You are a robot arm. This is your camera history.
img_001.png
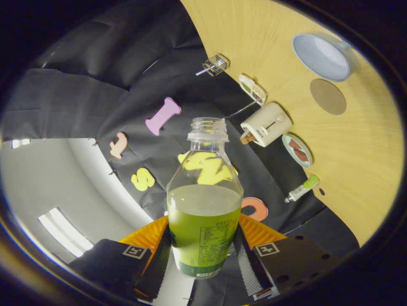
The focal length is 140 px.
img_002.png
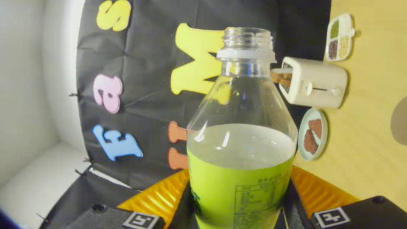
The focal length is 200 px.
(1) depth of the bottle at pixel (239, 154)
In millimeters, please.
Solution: 90 mm
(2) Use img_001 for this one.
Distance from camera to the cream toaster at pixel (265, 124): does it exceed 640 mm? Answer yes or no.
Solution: no
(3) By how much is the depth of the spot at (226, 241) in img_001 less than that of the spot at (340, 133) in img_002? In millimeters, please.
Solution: 390 mm
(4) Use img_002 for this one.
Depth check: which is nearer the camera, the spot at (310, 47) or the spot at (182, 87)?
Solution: the spot at (310, 47)
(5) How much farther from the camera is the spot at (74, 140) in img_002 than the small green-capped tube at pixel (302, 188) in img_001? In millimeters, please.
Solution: 912 mm
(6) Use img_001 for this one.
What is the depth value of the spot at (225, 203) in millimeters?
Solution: 88 mm
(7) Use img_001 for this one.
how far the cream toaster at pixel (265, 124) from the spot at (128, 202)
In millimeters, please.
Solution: 1381 mm
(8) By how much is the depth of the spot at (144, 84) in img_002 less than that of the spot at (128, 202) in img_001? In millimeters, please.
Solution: 185 mm
